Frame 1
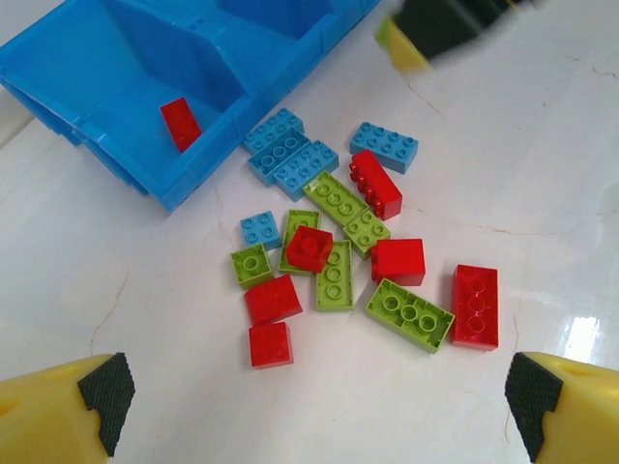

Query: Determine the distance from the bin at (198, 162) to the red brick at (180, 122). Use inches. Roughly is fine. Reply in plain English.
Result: I'd say 3 inches.
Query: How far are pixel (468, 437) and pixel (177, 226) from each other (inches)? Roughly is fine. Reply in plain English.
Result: About 13 inches.
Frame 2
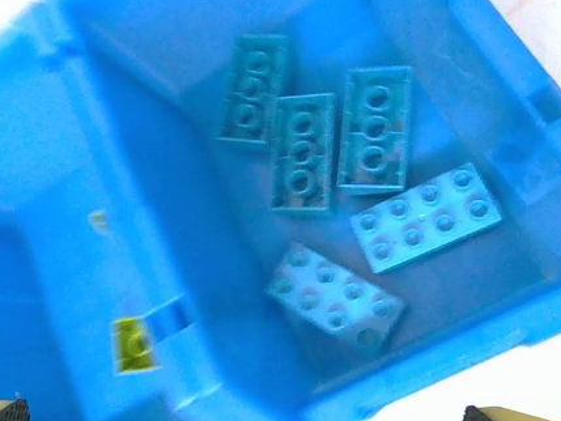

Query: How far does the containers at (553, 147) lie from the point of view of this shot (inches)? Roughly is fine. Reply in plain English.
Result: Around 7 inches.
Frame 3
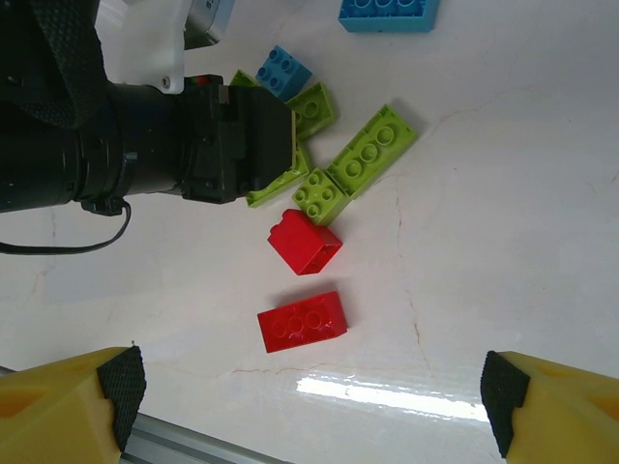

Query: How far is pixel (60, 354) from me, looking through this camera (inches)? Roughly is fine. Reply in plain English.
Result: Estimated at 19 inches.
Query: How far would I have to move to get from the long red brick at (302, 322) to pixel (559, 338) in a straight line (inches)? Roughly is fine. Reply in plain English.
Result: Straight line: 6 inches.
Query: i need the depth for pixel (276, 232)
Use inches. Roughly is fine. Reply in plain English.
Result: About 11 inches from the camera.
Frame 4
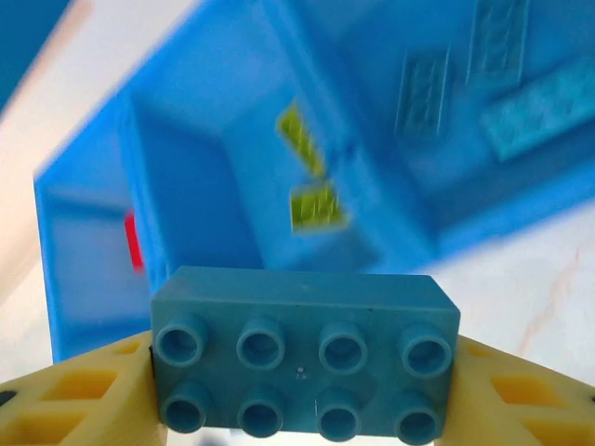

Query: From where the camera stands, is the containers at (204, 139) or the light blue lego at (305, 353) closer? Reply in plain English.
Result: That would be the light blue lego.
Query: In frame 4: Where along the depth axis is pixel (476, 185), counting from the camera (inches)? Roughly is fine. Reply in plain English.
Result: It's roughly 10 inches from the lens.
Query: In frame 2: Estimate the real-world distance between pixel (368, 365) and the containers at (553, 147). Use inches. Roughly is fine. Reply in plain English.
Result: Estimated: 5 inches.
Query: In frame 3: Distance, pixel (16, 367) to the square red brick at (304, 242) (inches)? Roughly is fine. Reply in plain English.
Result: About 21 inches apart.
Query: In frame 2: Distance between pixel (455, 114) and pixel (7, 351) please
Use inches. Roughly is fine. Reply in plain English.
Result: Close to 11 inches.
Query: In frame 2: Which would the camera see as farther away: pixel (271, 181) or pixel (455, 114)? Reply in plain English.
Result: Pixel (271, 181) sits farther back.
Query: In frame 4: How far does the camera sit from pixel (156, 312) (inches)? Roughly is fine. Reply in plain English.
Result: I'd estimate 3 inches.
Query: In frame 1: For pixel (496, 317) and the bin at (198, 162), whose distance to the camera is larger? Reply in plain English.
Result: the bin at (198, 162)
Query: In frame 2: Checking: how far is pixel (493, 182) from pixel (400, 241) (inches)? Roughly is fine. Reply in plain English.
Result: Roughly 2 inches in a straight line.
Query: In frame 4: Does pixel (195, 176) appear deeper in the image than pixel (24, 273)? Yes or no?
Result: no
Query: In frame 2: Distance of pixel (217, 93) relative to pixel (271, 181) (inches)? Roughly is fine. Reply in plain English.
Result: Roughly 3 inches in a straight line.
